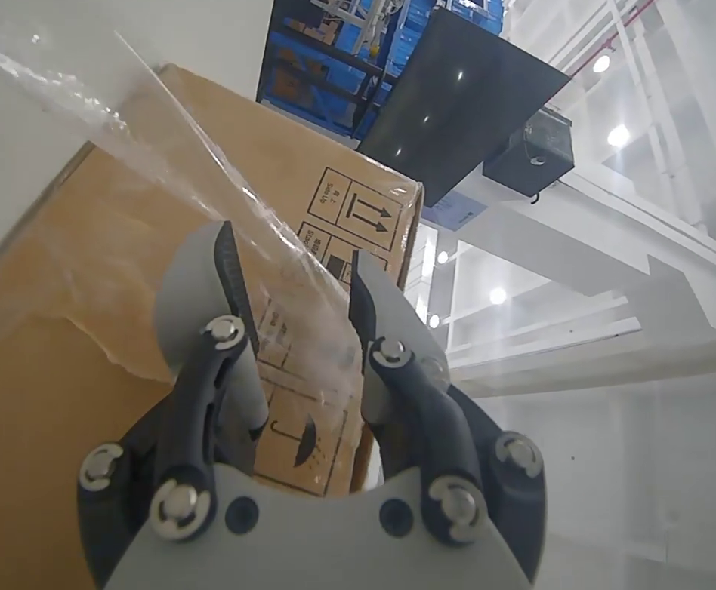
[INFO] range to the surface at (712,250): 151.4 inches
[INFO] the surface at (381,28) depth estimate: 100.6 inches
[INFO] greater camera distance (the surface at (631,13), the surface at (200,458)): The surface at (631,13)
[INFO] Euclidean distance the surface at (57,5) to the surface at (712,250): 210.3 inches
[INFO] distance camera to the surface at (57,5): 3.7 inches
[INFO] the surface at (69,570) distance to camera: 4.1 inches
